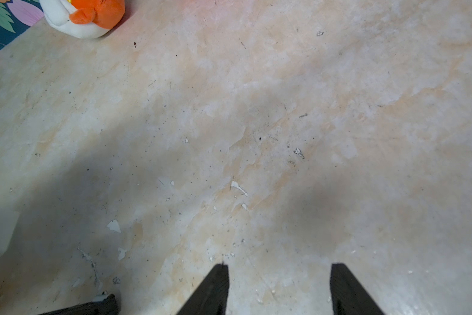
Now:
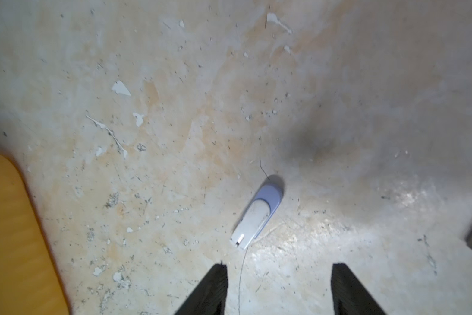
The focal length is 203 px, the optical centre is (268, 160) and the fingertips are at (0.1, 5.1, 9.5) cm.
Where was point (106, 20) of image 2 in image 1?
[119, 175]
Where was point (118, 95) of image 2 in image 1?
[110, 232]
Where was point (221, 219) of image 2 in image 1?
out of view
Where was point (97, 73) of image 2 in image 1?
[99, 212]
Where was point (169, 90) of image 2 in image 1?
[152, 231]
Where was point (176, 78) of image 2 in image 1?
[160, 221]
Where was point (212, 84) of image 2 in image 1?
[187, 228]
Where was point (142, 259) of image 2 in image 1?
out of view
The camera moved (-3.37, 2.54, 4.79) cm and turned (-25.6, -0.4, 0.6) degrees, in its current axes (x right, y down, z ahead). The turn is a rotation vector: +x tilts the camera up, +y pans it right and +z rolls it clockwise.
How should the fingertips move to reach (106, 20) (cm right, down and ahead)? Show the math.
In image 1: (119, 175)
Lens distortion: small, but non-square pixels can throw off triangulation
Estimated depth ≈ 17.0 cm
Right of the camera ≈ -13.6 cm
Down from the camera ≈ -11.0 cm
Offset = (right, down, depth) - fingertips = (-13.6, -11.0, 17.0) - (0.1, 5.1, 9.5) = (-13.7, -16.1, 7.5) cm
Between the fingers? no
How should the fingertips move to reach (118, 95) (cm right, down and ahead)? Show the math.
In image 1: (110, 232)
Lens distortion: small, but non-square pixels can throw off triangulation
Estimated depth ≈ 17.8 cm
Right of the camera ≈ -13.2 cm
Down from the camera ≈ -5.3 cm
Offset = (right, down, depth) - fingertips = (-13.2, -5.3, 17.8) - (0.1, 5.1, 9.5) = (-13.3, -10.4, 8.3) cm
Between the fingers? no
